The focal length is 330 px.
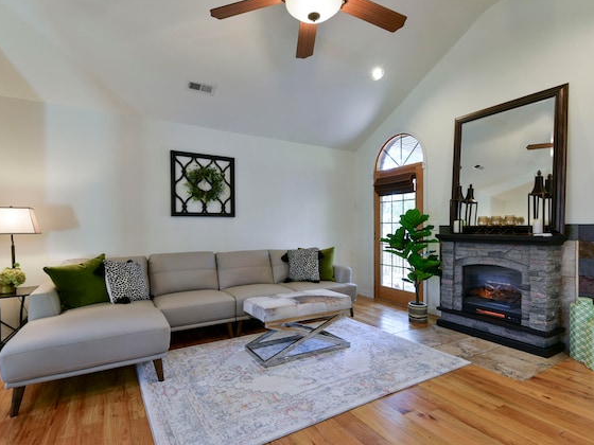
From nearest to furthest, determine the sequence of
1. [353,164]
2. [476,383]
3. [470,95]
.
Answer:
1. [476,383]
2. [470,95]
3. [353,164]

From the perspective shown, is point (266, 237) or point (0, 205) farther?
point (266, 237)

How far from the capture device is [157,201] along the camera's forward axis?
408 centimetres

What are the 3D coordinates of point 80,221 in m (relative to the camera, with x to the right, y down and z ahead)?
(-2.41, -0.01, 3.62)

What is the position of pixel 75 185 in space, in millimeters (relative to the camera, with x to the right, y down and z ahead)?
(-2446, -405, 3603)

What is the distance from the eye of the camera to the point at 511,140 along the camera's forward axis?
11.5 ft

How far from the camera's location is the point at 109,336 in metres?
2.31

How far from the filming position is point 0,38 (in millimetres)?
2955

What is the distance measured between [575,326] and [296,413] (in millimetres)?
2626

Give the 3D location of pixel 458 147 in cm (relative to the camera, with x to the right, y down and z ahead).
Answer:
(197, -91, 395)

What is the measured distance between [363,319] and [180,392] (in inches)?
96.5

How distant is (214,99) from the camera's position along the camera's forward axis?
13.2ft

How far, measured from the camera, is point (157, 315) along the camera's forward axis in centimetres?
269

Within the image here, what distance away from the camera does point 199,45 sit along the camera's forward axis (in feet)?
11.0

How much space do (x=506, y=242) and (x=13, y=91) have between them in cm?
519

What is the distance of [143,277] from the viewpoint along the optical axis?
11.3 feet

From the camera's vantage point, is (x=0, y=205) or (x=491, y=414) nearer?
(x=491, y=414)

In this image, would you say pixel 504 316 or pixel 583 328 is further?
pixel 504 316

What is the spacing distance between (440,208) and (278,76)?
8.67ft

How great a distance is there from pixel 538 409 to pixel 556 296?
1.44m

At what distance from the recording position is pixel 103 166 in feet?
12.3

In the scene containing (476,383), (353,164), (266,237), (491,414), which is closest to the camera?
(491,414)

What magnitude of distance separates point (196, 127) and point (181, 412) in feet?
11.2
